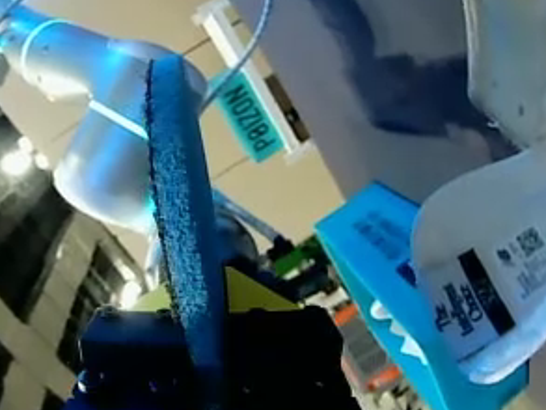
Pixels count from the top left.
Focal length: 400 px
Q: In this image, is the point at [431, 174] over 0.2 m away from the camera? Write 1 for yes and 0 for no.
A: 1
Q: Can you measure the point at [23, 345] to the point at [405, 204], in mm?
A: 5524 mm.
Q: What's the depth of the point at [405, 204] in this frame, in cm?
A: 59.8 cm.
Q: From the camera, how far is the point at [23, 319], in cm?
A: 455.3 cm.
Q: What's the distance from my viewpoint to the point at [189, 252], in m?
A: 0.072 m.
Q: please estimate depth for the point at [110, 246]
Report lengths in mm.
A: 6983 mm.
